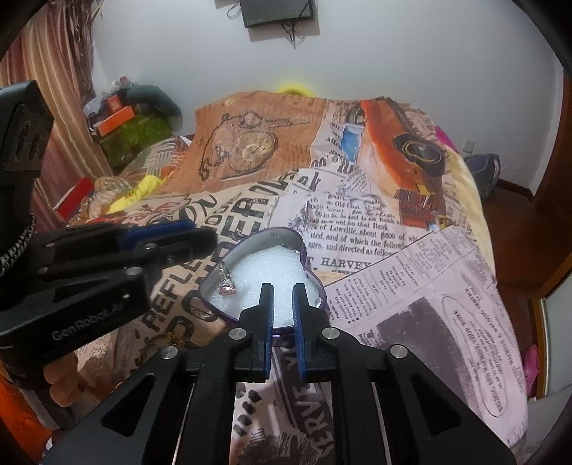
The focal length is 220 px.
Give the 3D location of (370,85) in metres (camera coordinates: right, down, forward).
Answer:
(0.528, -0.861, 0.968)

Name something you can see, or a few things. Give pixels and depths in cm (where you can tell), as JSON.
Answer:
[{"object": "heart-shaped purple tin", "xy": [271, 266], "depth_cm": 19.0}, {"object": "pink stone", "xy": [226, 286], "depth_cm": 17.4}, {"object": "newspaper-print blanket", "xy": [357, 222], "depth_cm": 22.5}, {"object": "bag", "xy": [482, 167]}]

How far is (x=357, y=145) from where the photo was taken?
46.2 cm

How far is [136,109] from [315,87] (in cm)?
118.1

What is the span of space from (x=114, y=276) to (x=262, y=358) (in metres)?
0.06

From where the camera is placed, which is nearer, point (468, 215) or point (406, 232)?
point (406, 232)

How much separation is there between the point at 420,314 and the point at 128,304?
0.19 m

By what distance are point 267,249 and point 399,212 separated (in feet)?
0.52

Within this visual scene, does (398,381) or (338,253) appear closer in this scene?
(398,381)

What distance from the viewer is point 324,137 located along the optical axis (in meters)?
0.45

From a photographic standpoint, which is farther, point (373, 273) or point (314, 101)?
point (314, 101)

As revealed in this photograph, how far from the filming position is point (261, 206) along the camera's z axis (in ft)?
0.84

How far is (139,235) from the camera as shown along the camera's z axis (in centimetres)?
10.2

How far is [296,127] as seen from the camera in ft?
1.59

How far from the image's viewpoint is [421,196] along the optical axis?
0.38m

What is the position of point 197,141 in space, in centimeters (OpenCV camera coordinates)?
(-23.7, -27.9, 57.6)

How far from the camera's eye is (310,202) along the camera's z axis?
0.25 meters

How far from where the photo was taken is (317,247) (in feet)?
0.71
